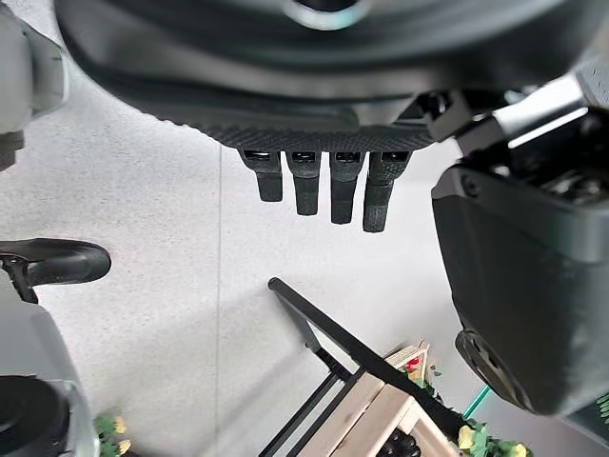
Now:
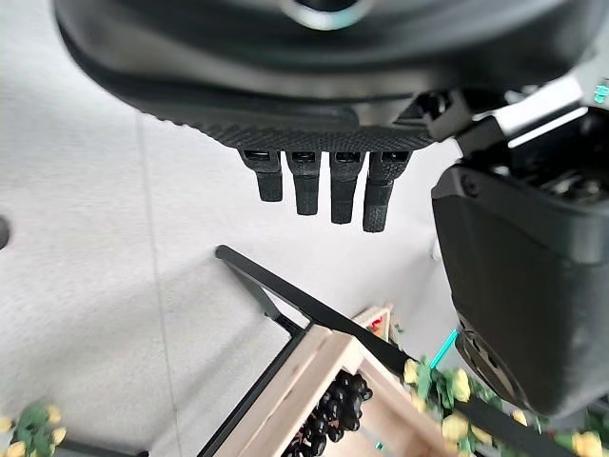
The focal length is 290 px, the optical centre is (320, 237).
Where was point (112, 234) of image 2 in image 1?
[188, 266]
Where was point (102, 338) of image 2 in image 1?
[166, 358]
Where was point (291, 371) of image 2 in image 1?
[343, 420]
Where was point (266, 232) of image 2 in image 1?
[316, 267]
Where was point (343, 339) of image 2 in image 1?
[399, 396]
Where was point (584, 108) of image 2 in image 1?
on the gripper
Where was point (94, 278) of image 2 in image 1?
[168, 304]
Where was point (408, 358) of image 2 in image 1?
[463, 424]
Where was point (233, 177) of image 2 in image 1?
[289, 217]
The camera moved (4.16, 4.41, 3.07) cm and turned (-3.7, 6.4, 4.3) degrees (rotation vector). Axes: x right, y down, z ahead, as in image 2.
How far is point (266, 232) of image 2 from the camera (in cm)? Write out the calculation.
In image 1: (316, 267)
Lens distortion: small
Corrected for the turn = (316, 267) rotated by (3.7, -6.4, -4.3) degrees = (285, 250)
Parallax in x = 285 − 266 = 19 px
Pixels from centre = 285 − 320 = -35 px
Depth = (focal length × move right − pixels from centre × move ahead) ÷ parallax = (290 × 4.16 − (-35) × 3.07) ÷ 19 = (1206.4 − (-107.45)) ÷ 19 = 1313.85 ÷ 19 = 69.1 cm
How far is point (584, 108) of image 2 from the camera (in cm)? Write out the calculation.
In image 1: it moves with the camera, so can't triangulate
Depth ≈ 5.1 cm
